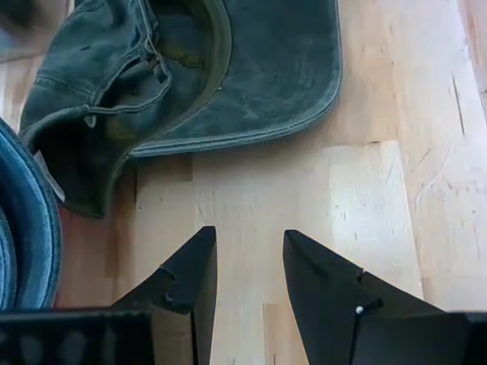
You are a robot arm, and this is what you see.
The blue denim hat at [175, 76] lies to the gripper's left.
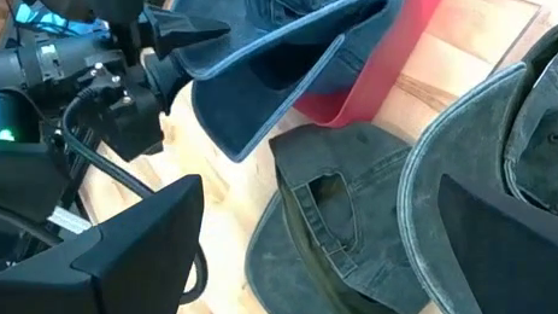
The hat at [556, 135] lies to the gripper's right.
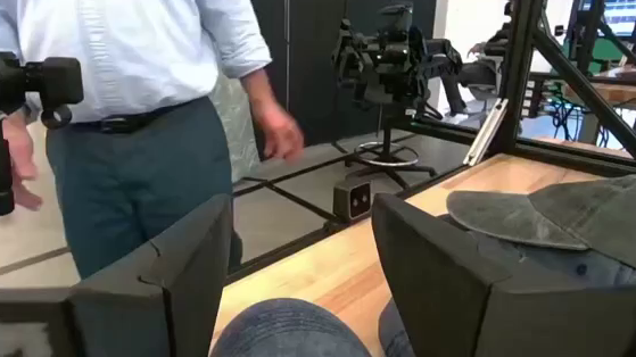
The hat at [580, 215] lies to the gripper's right.
